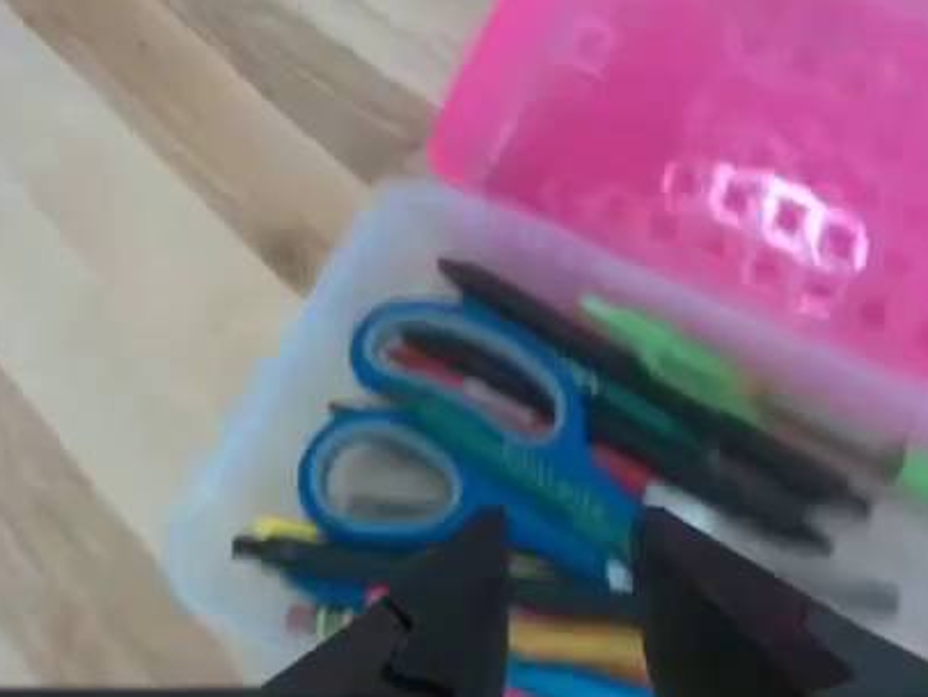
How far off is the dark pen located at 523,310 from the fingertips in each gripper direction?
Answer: The gripper-frame move from the fingertips to the dark pen located at 523,310 is 0.4 centimeters left, 0.4 centimeters up and 12.6 centimeters forward.
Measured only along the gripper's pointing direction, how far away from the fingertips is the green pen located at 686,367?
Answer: Along where the gripper points, the separation between its tips and the green pen located at 686,367 is 11.2 centimeters.
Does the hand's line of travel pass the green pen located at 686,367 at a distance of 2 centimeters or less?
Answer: No
